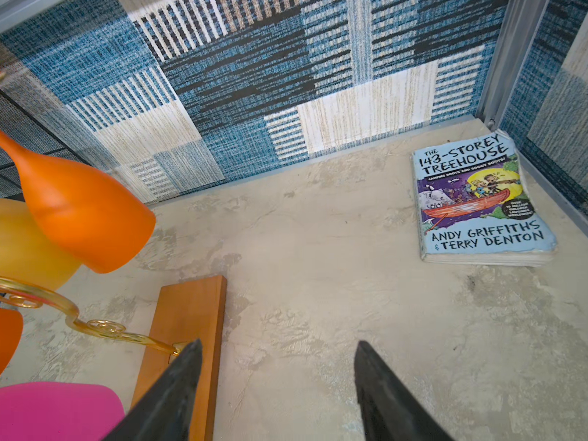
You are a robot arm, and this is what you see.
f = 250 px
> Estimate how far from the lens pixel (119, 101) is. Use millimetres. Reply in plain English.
The camera is separated from pixel (119, 101) by 453 millimetres.
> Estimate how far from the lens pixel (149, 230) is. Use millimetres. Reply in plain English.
The camera is separated from pixel (149, 230) by 259 millimetres.
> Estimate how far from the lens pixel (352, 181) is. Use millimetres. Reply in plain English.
The camera is separated from pixel (352, 181) by 475 millimetres.
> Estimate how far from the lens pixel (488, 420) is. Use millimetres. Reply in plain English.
The camera is separated from pixel (488, 420) by 261 millimetres.
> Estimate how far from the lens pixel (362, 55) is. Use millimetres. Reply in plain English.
The camera is separated from pixel (362, 55) by 429 millimetres.
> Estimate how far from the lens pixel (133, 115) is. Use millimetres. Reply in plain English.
The camera is separated from pixel (133, 115) by 476 millimetres.
